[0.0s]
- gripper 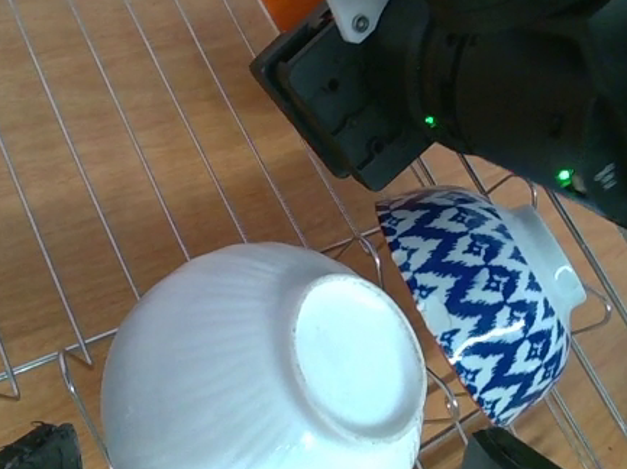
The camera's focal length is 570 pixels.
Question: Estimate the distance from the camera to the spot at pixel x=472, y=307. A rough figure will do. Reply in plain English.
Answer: Its depth is about 8 in.

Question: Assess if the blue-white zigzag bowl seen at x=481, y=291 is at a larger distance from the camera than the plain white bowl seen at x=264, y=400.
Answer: yes

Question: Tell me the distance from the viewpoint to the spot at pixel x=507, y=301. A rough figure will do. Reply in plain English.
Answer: It's roughly 9 in from the lens.

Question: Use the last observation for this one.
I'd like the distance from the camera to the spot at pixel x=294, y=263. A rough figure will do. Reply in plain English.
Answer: Maybe 8 in.

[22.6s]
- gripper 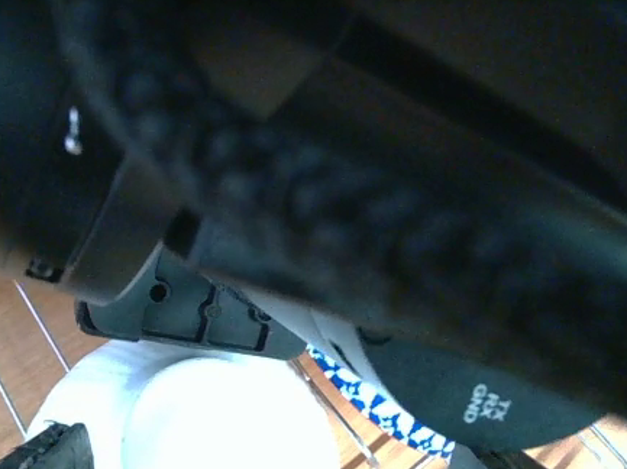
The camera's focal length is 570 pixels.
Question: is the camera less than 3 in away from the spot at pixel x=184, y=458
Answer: no

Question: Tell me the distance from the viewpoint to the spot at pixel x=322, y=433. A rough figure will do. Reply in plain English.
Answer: It's roughly 7 in from the lens.

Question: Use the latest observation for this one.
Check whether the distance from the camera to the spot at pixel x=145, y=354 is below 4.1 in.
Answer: no

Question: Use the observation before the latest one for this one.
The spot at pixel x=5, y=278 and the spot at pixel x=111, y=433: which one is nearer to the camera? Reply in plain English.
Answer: Should be the spot at pixel x=111, y=433.

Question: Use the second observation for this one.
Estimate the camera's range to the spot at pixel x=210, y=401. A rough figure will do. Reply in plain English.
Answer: It's about 7 in away.

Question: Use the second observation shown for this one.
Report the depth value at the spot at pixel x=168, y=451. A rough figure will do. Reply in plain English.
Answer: I'd estimate 6 in.

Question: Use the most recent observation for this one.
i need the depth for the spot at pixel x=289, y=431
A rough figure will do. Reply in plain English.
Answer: About 7 in from the camera.

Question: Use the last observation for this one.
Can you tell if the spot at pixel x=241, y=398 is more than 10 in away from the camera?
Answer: no

